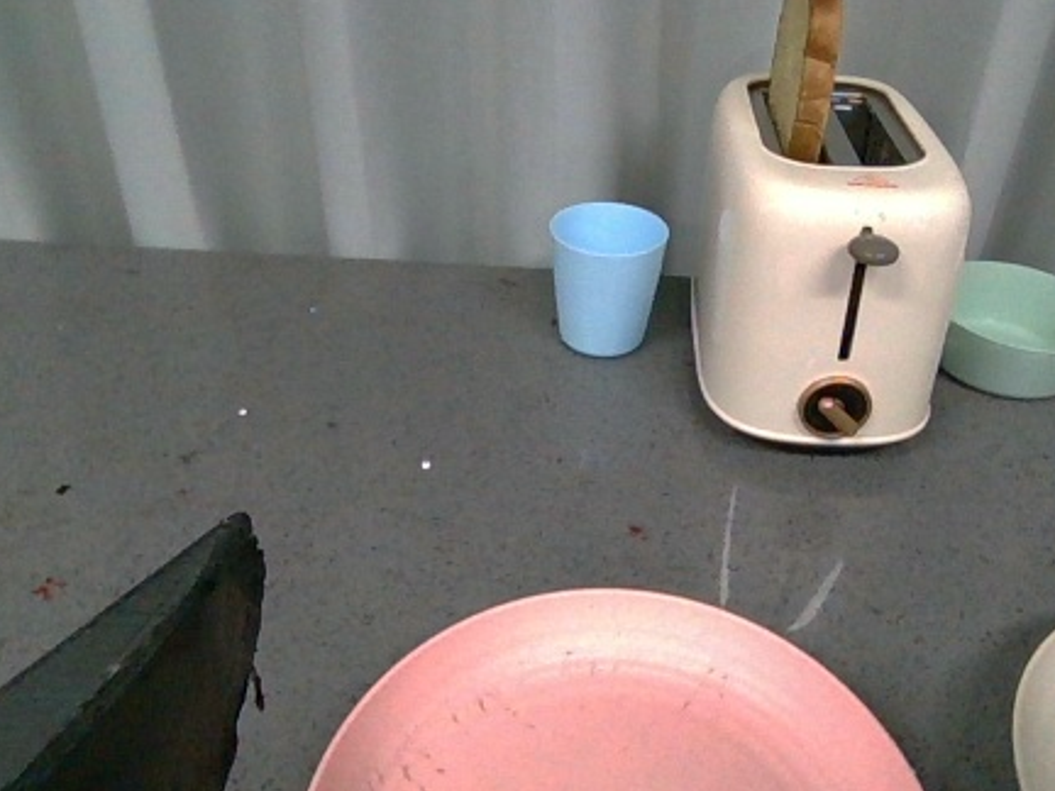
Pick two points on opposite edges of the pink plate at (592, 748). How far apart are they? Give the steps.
Actual span ≈ 22.0 cm
Edge pixels: (326, 753), (899, 753)
Span in the image = 899 - 326 = 573 px
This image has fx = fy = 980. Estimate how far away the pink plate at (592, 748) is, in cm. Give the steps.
Distance from the camera = focal length · actual span / span in the image = 980 · 22.0 / 573 = 37.6 cm
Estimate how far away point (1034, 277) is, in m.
0.73
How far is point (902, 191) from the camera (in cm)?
50.1
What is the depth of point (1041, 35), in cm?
66.6
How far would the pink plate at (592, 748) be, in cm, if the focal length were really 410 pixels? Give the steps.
Distance from the camera = focal length · actual span / span in the image = 410 · 22.0 / 573 = 15.7 cm
